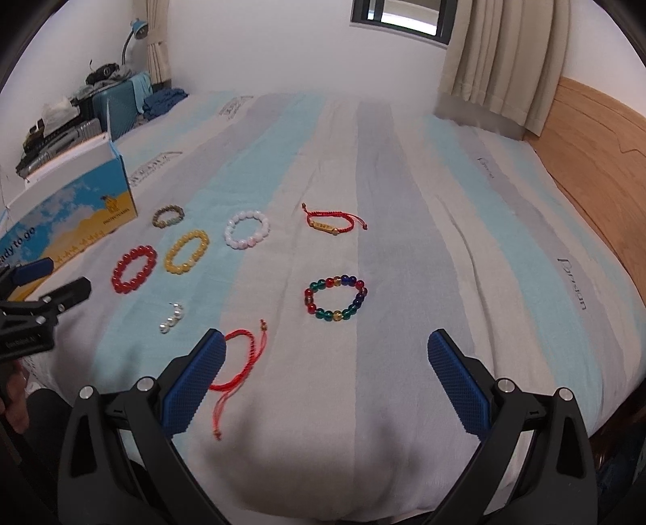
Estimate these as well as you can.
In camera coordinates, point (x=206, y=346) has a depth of 9 centimetres.
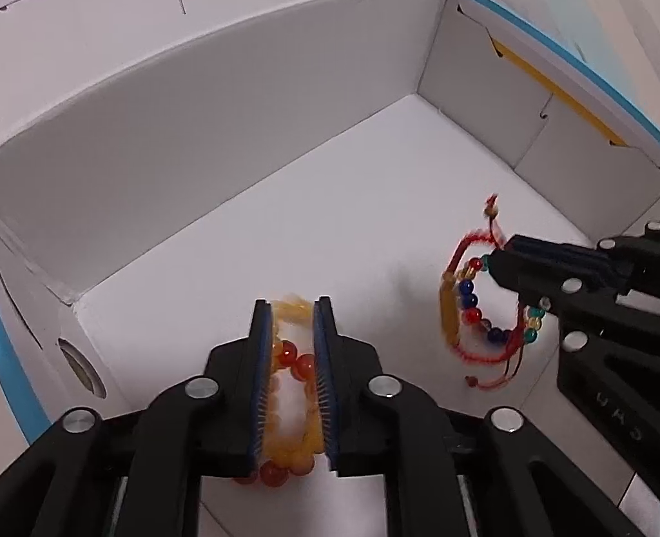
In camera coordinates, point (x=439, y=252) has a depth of 25 centimetres.
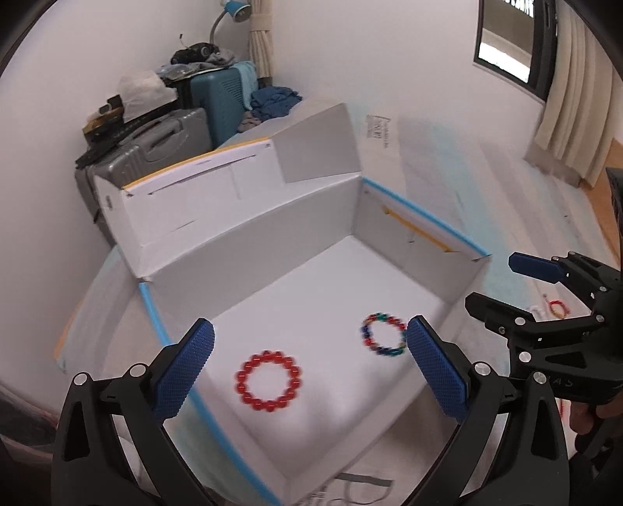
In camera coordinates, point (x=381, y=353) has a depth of 28 centimetres.
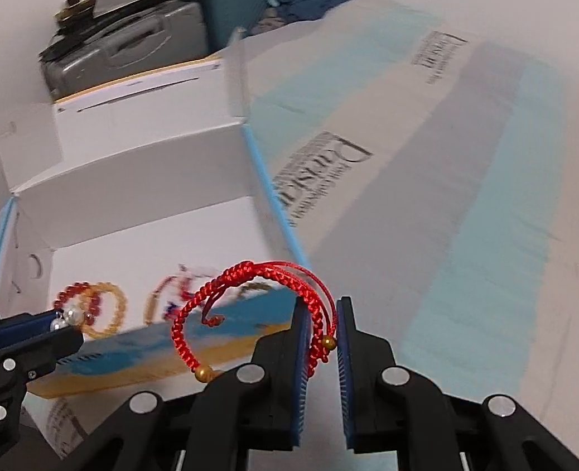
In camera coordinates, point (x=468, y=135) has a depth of 56 centimetres.
